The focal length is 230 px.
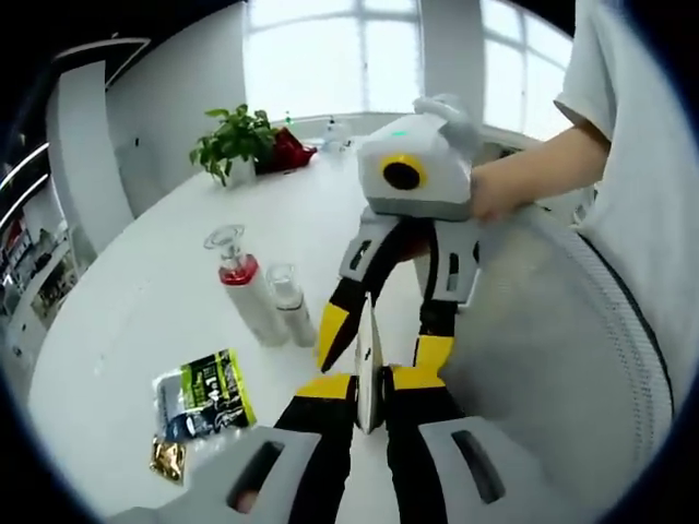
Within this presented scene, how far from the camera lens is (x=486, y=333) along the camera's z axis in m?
0.266

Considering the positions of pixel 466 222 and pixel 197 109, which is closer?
pixel 466 222

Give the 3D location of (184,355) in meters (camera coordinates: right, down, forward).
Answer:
(-0.259, 0.143, 0.261)

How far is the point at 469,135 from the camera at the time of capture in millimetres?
121

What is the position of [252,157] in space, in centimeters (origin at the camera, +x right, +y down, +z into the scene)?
(-43.4, -44.6, 85.5)

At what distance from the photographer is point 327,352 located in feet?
0.495

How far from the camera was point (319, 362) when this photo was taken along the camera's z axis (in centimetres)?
15.2

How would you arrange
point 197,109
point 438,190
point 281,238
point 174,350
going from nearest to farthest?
point 438,190 → point 174,350 → point 281,238 → point 197,109

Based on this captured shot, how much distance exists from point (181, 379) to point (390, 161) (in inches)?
14.18

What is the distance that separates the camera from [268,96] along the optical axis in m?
1.803

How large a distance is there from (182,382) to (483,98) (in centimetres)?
285.4

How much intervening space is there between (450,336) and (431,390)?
56 millimetres

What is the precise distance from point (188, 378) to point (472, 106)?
108.14 inches

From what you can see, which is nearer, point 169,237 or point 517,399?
point 517,399

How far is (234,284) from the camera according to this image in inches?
8.16

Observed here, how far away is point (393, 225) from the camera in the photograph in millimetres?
172

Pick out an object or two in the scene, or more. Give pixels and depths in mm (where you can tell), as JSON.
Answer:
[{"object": "white table", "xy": [131, 306]}, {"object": "smaller clear bottle", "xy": [291, 306]}, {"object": "potted plant", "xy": [232, 142], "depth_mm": 688}, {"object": "thin white tube", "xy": [368, 360]}, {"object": "red collar", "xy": [239, 272], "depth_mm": 209}]

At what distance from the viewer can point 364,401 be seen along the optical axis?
0.084 metres
